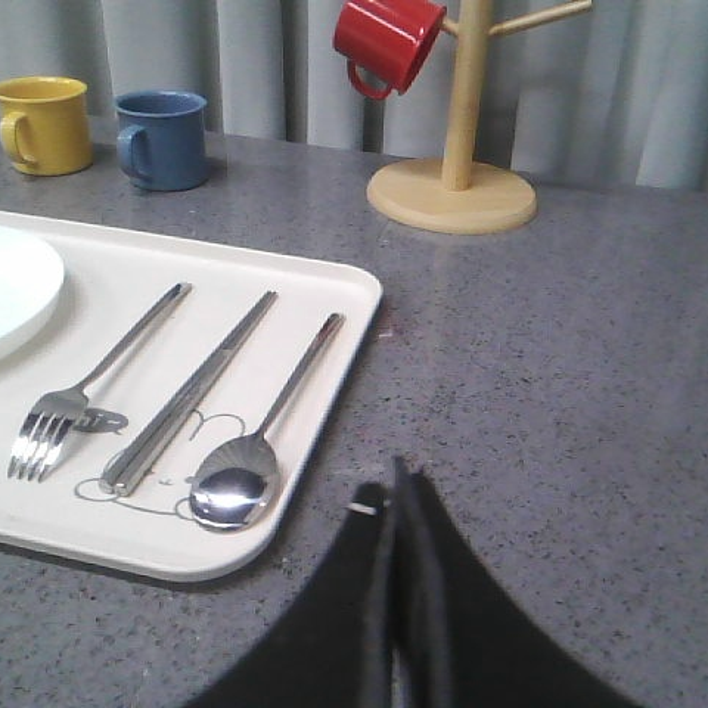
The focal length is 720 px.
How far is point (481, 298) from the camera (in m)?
0.496
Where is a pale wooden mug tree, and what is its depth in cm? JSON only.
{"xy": [452, 195], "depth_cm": 62.0}
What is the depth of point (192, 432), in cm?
36.7
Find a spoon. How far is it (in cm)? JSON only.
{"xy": [235, 486], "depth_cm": 32.2}
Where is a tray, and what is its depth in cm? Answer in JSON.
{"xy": [143, 534], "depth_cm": 30.9}
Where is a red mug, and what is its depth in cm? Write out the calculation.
Pixel: (385, 37)
Edge pixels: (335, 49), (429, 49)
Apparent span = 429 - 335 = 94 px
True span ≈ 7.6 cm
Depth = focal length * true span / apparent span = 720 * 7.6 / 94 = 58.2 cm
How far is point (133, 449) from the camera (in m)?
0.347
